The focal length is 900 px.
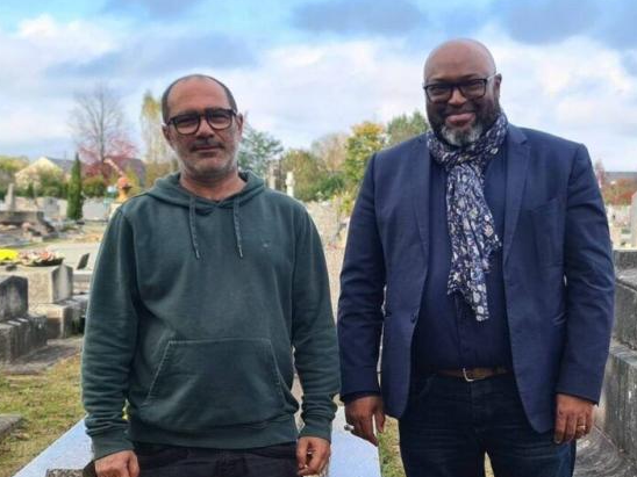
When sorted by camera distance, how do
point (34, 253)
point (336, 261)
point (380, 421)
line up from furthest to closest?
point (34, 253)
point (336, 261)
point (380, 421)

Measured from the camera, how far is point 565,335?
2.61 meters

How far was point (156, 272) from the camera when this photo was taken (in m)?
2.34

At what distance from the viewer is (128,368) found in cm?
239

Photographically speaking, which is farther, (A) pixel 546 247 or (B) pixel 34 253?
(B) pixel 34 253

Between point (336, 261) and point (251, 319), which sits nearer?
point (251, 319)

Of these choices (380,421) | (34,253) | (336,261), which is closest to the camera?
(380,421)

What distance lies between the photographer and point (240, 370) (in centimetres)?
232

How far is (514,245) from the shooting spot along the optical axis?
2.57 m

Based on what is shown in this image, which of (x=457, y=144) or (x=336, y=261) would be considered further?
(x=336, y=261)

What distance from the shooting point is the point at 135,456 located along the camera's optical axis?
2.35m

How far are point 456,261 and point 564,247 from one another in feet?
1.09

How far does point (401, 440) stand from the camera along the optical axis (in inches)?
107

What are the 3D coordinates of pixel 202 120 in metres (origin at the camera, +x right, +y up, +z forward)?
(-0.31, 0.32, 2.40)

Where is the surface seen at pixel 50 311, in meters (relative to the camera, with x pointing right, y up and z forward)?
(-2.95, -0.81, 9.96)

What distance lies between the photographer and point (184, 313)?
2.31m

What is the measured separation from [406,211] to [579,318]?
1.94 feet

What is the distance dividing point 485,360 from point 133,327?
979mm

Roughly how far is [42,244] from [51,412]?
75.3 ft

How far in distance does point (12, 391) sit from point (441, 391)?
5.72 meters

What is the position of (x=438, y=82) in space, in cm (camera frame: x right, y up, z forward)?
(35, 45, 260)

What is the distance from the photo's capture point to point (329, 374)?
251 centimetres

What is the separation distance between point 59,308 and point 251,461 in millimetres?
8169
